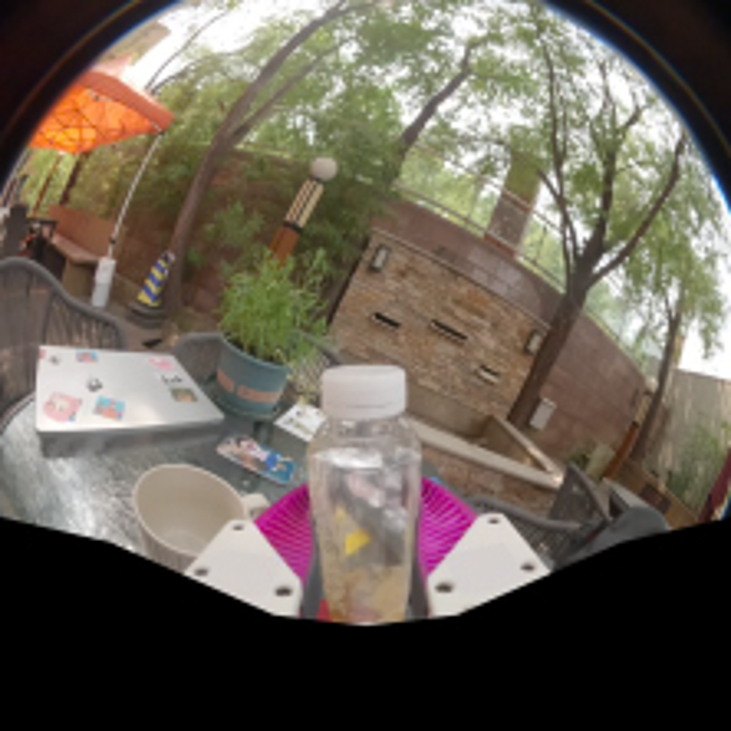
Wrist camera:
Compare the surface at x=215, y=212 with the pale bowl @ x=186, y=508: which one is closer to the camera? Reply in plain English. The pale bowl @ x=186, y=508 is nearer the lens.
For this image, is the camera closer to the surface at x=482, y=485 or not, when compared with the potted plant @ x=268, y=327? no
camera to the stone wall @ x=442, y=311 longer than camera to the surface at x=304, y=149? yes
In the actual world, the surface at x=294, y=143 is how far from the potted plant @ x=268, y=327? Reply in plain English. approx 8.3 ft
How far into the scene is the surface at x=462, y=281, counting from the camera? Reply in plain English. Close to 9.5 ft.
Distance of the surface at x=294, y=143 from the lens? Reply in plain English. Maybe 6.5 ft.
